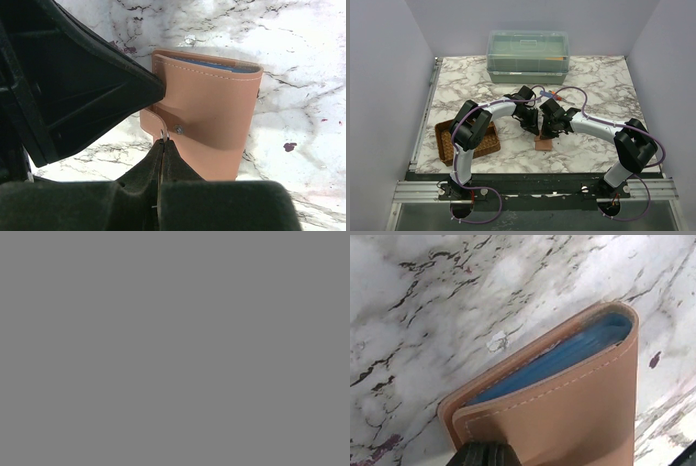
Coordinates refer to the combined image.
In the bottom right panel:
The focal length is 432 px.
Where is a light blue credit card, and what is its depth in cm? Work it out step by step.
Pixel: (560, 357)
Edge pixels: (471, 399), (629, 320)
Apparent span = sqrt((629 - 471)**2 + (399 - 320)**2) = 177 px
Actual span ~ 6.1 cm
Distance from the camera = focal length * actual span / apparent span = 432 * 6.1 / 177 = 14.9 cm
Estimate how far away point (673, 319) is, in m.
0.20
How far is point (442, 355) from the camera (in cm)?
12.6
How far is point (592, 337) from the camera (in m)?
0.15
